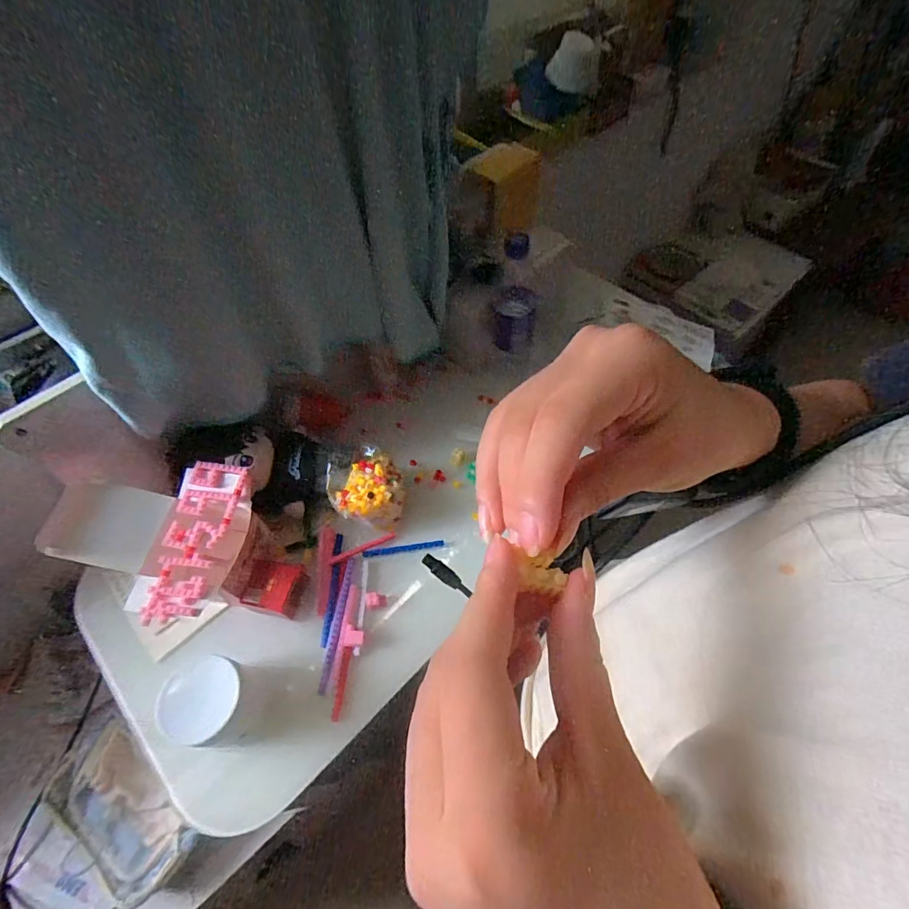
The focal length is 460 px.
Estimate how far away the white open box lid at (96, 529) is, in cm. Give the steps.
Edges: (50, 512), (156, 537)
Real size ≈ 11.6 cm
Apparent size = √((156 - 50)² + (537 - 512)²) = 109 px
Depth = focal length · real size / apparent size = 460 · 11.6 / 109 = 49.0 cm
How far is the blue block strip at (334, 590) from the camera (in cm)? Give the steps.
Edges: (341, 534), (324, 648)
Real size ≈ 13.9 cm
Apparent size = √((341 - 324)² + (648 - 534)²) = 115 px
Depth = focal length · real size / apparent size = 460 · 13.9 / 115 = 55.6 cm
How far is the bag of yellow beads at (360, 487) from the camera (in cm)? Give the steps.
Edges: (374, 448), (374, 526)
Real size ≈ 10.0 cm
Apparent size = 526 - 448 = 78 px
Depth = focal length · real size / apparent size = 460 · 10.0 / 78 = 59.0 cm
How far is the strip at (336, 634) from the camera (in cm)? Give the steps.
Edges: (349, 561), (321, 695)
Real size ≈ 15.9 cm
Apparent size = √((349 - 321)² + (695 - 561)²) = 137 px
Depth = focal length · real size / apparent size = 460 · 15.9 / 137 = 53.4 cm
